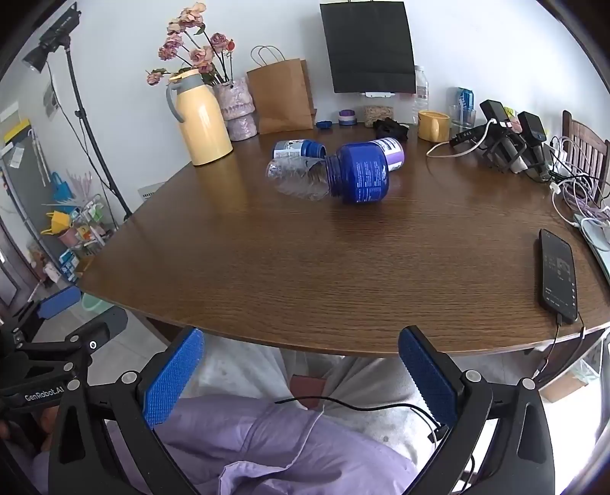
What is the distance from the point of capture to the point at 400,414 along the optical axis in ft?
0.776

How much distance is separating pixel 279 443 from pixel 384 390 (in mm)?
177

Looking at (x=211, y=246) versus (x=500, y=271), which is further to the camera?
(x=211, y=246)

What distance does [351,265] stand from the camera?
9.96 inches

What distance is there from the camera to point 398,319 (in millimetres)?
197

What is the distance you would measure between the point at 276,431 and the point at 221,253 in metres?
0.232

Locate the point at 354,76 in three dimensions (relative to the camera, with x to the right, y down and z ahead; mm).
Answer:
(153, -528, 518)

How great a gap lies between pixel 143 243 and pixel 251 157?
1.169ft

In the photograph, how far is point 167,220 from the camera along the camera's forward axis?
0.417m

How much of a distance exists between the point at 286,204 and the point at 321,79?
591mm

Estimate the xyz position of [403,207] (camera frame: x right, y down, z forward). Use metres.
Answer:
(0.147, -0.074, 0.313)

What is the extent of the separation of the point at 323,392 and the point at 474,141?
0.661m

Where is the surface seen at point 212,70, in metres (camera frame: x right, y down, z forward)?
(-0.288, -0.602, 0.529)

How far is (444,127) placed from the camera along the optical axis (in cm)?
46.2

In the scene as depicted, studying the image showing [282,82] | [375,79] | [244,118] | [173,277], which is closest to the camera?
[173,277]

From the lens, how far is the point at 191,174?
59.6 cm

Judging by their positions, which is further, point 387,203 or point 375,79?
point 375,79

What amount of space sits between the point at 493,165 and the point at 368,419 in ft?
1.892

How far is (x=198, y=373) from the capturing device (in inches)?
12.71

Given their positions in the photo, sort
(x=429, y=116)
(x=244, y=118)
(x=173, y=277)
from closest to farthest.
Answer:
(x=173, y=277) → (x=429, y=116) → (x=244, y=118)

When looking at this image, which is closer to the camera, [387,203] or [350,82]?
[387,203]

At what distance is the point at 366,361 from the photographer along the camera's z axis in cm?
35.7

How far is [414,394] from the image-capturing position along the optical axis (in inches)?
10.10
